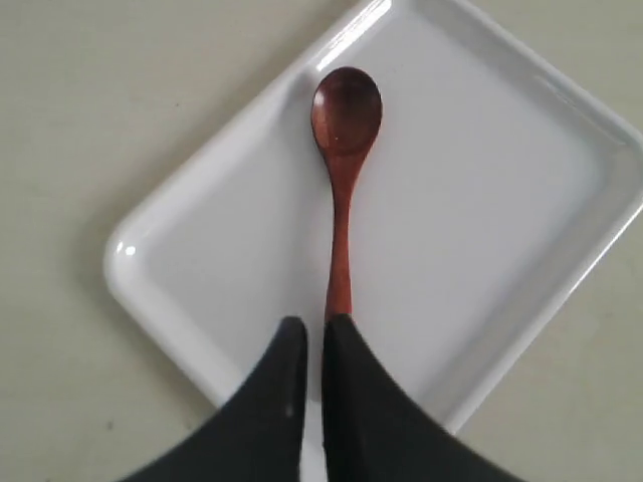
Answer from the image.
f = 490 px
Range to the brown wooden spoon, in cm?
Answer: 26.6
